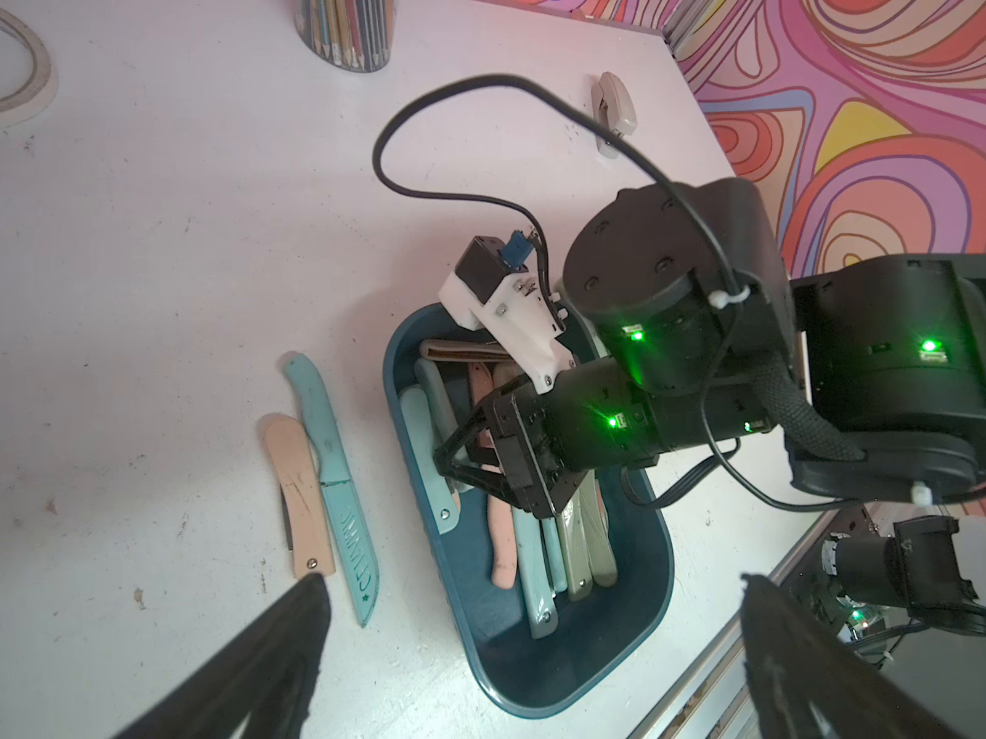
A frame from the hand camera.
How much approach distance remains between the fingertips and the teal knife near 340,496? No need to be exact. Spell it out.
Fourteen centimetres.

My fingers vs the teal knife near 340,496: how far apart, left to right? No need to be exact. Spell it out.
Left by twelve centimetres.

